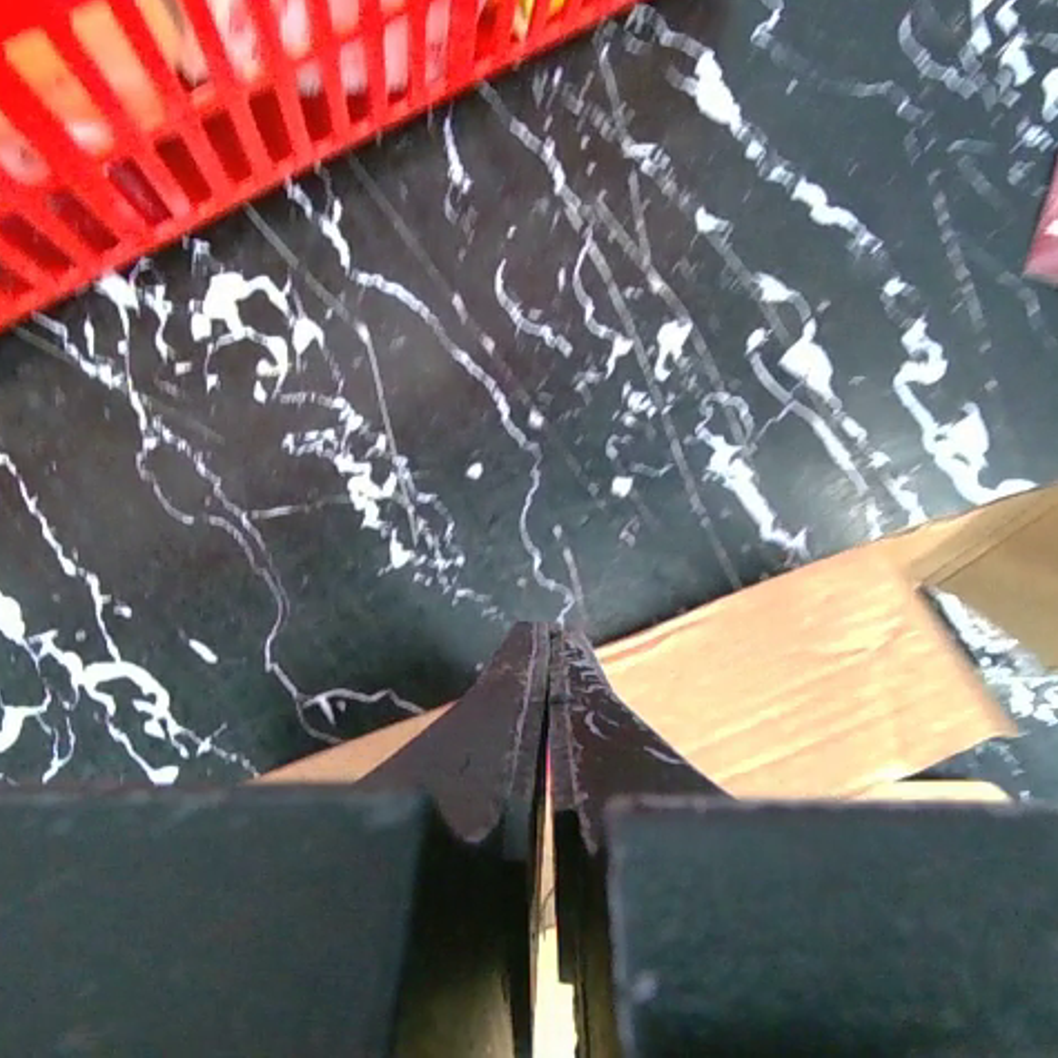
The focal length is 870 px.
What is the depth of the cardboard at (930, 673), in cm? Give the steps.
Real size ≈ 4.9 cm
Endpoints: (879, 541), (961, 751)
Size in the image = sqrt((961 - 879)^2 + (751 - 541)^2) = 225 px
Depth = focal length * real size / size in the image = 870 * 4.9 / 225 = 18.9 cm
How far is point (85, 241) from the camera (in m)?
0.260
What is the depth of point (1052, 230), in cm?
31.8
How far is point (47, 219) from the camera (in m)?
0.234
